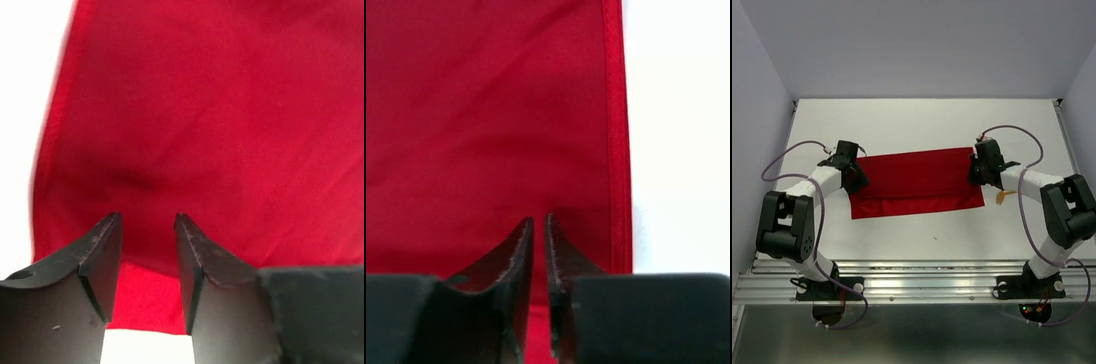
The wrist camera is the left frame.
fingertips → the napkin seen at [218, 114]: 2.6 in
